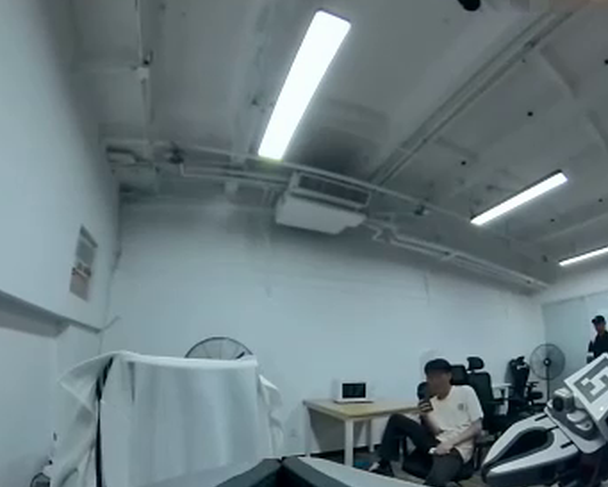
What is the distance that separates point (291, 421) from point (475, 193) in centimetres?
423.1

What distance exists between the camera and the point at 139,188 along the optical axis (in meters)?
2.865

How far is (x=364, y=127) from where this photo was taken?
285.8 cm

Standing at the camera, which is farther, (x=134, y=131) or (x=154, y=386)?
(x=134, y=131)

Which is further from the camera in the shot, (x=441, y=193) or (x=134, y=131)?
(x=441, y=193)

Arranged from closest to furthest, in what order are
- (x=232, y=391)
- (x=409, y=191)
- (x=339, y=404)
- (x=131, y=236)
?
1. (x=232, y=391)
2. (x=339, y=404)
3. (x=131, y=236)
4. (x=409, y=191)

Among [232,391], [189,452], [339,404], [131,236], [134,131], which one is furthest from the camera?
[131,236]

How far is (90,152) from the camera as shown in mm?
1910

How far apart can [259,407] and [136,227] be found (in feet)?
9.909

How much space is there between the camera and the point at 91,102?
1807 millimetres

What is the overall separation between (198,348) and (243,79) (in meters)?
2.411

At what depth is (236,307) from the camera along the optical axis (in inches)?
114.25

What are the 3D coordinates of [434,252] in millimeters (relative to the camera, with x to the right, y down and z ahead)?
(1943, 68, 3928)

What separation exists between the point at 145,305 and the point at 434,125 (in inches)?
137.01

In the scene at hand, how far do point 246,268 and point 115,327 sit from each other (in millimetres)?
1605

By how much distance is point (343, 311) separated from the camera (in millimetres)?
3396

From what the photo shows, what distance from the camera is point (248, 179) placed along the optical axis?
9.994 feet

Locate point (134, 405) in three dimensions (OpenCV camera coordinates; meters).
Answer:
(-0.275, 0.247, 0.330)

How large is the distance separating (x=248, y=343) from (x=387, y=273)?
226.7 cm

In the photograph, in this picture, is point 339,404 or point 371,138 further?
point 371,138

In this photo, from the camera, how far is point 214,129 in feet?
8.591

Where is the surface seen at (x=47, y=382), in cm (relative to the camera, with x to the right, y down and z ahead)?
(-185.4, 86.6, 126.9)

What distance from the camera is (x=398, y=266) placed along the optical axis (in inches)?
159.69
